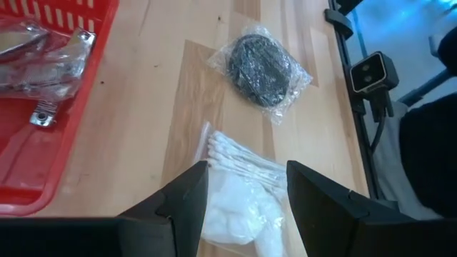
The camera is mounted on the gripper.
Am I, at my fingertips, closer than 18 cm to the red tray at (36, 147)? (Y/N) Y
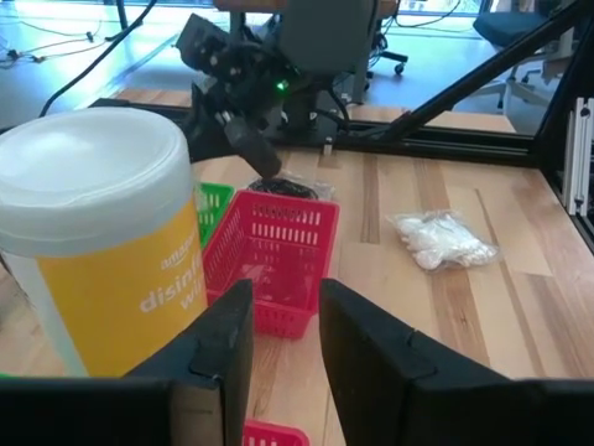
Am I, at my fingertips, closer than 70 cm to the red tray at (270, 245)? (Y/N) Y
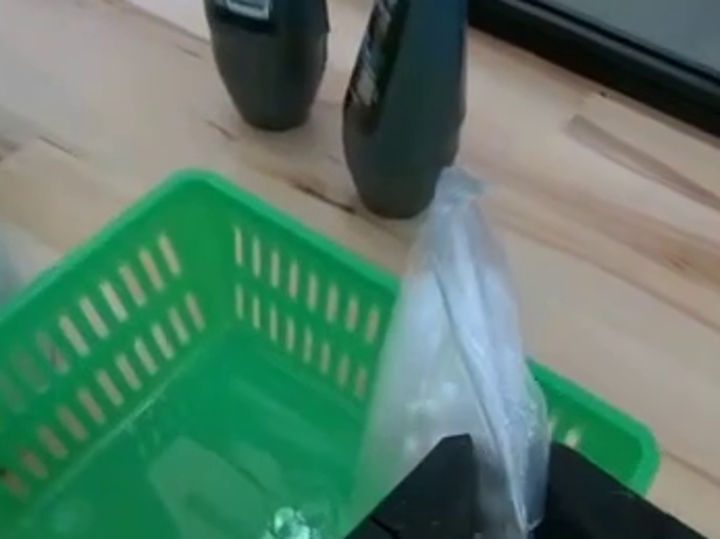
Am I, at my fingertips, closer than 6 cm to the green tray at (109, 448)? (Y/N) N
